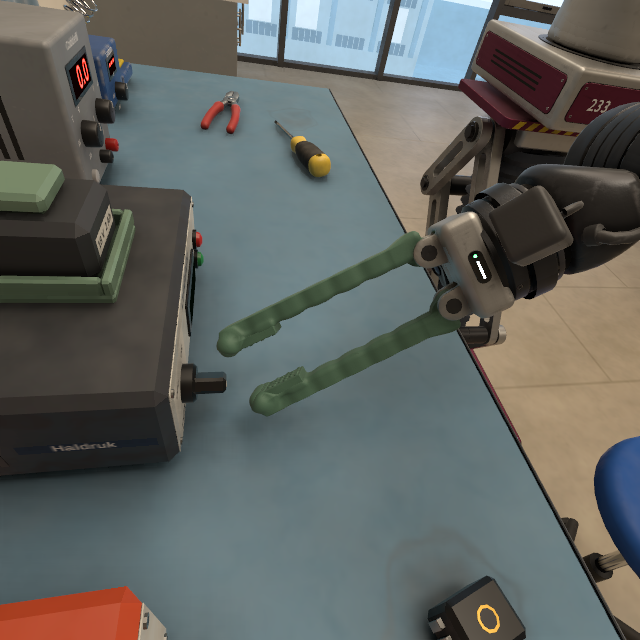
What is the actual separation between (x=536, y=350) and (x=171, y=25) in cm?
195.9

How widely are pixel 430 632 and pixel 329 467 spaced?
107 millimetres

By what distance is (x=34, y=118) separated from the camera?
0.365 meters

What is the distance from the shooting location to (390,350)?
0.245 meters

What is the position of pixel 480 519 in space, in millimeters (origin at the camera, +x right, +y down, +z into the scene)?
(110, 137, 271)

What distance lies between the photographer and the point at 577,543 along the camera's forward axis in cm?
115.4

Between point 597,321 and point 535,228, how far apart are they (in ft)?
7.148

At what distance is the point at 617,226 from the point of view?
0.630 ft

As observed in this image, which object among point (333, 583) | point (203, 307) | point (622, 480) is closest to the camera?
point (333, 583)

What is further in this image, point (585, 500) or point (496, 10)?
point (496, 10)

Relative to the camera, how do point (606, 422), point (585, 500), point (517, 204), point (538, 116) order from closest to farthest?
point (517, 204) → point (538, 116) → point (585, 500) → point (606, 422)

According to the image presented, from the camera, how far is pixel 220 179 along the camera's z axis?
0.536m

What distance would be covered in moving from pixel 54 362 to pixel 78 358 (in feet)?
0.036

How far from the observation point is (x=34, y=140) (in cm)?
37.9

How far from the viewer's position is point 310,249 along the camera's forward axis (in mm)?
457

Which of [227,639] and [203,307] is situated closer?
[227,639]

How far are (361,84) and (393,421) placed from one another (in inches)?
182.02

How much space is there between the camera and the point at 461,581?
9.51 inches

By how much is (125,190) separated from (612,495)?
2.769 feet

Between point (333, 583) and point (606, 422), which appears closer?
point (333, 583)

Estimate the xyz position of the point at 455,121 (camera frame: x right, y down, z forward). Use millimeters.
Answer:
(1300, -1905, 3774)

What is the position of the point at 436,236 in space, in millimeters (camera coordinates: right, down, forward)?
(67, -48, 227)

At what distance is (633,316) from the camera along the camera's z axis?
78.68 inches
